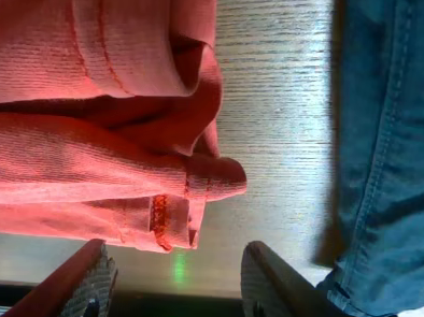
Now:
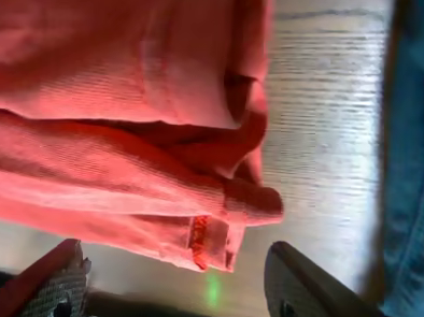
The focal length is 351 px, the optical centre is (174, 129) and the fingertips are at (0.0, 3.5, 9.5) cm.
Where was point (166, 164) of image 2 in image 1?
[121, 149]
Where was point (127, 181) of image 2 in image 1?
[81, 170]
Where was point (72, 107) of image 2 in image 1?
[2, 89]
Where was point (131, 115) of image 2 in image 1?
[72, 91]
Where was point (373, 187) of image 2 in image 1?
[327, 148]
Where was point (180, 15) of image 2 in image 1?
out of view
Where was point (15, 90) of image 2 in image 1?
out of view
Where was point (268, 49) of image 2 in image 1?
[214, 12]
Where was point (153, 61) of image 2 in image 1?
[88, 25]
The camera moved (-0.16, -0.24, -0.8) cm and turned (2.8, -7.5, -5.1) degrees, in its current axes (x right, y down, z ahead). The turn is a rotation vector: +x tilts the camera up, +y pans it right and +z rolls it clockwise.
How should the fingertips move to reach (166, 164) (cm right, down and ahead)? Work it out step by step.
Same point in image 1: (121, 149)
Lens distortion: small
Without the rotation = (121, 149) rotated by (-2.8, 7.5, 5.1) degrees = (165, 163)
Disparity in x = 165 - 166 = -1 px, too small to triangulate
Estimated depth ~ 10.7 cm
Right of the camera = (x - centre x) * depth / focal length = (166 - 174) * 10.7 / 351 = -0.2 cm
Down from the camera = (y - centre y) * depth / focal length = (164 - 129) * 10.7 / 351 = 1.1 cm
Offset = (right, down, depth) - fingertips = (-0.2, 1.1, 10.7) - (0.0, 3.5, 9.5) = (-0.2, -2.4, 1.2) cm
Between the fingers? no
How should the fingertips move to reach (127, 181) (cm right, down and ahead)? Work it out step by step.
Same point in image 1: (81, 170)
Lens distortion: small
Without the rotation = (81, 170) rotated by (-2.8, 7.5, 5.1) degrees = (124, 180)
Disparity in x = 124 - 127 = -3 px, too small to triangulate
Estimated depth ~ 11.0 cm
Right of the camera = (x - centre x) * depth / focal length = (127 - 174) * 11.0 / 351 = -1.5 cm
Down from the camera = (y - centre y) * depth / focal length = (181 - 129) * 11.0 / 351 = 1.6 cm
Offset = (right, down, depth) - fingertips = (-1.5, 1.6, 11.0) - (0.0, 3.5, 9.5) = (-1.5, -1.9, 1.5) cm
Between the fingers? no
